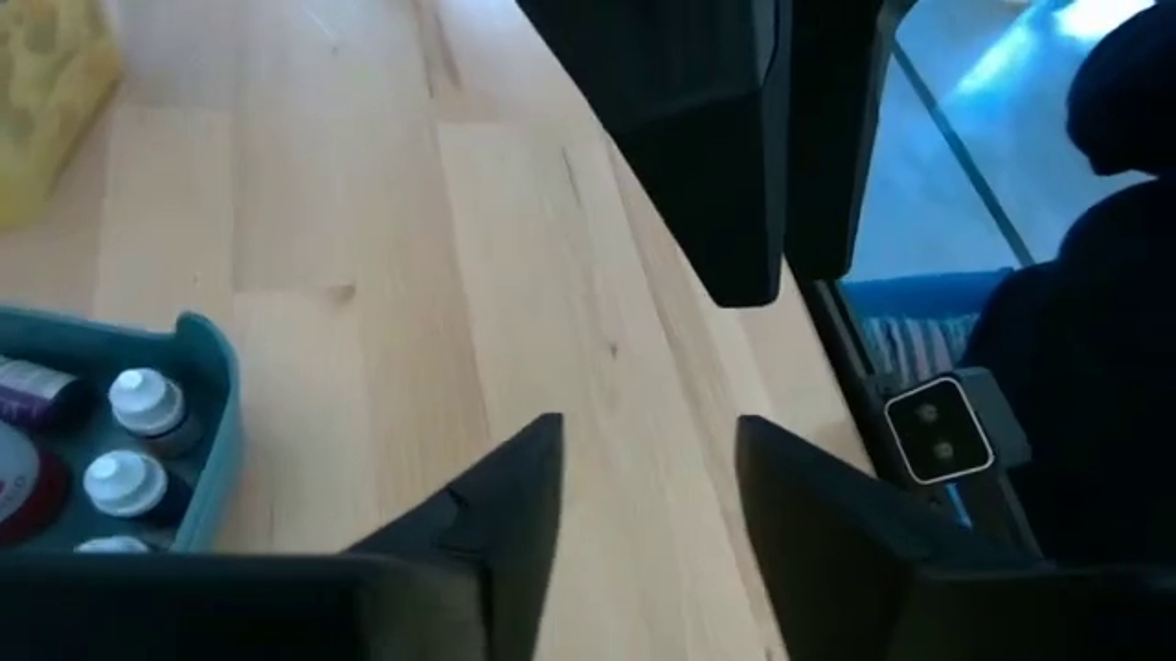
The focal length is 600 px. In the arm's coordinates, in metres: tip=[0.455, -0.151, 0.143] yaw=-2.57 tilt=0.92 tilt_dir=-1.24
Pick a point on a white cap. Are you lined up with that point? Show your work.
White cap: pixel (144, 395)
Going straight down, the gripper lands at: (512, 571)
Offset right in the image ≈ -0.123 m
Offset up in the image ≈ 0.038 m
Image right, in the arm's axes = (cos(yaw), sin(yaw)) = (cos(-2.57), sin(-2.57)) = (-0.841, -0.541)
Image up, in the arm's axes = (-sin(yaw), cos(yaw)) = (0.541, -0.841)
Move = offset right × image right + offset up × image up = -0.123 × (-0.841, -0.541) + 0.038 × (0.541, -0.841) = (0.124, 0.035) m
Target = tip + move = (0.455, -0.151) + (0.124, 0.035) = (0.579, -0.116) m
Length of the move = √(0.124² + 0.035²) = 0.129 m
Lined up (within 0.02 m)? 0.129 ≥ 0.02, so no
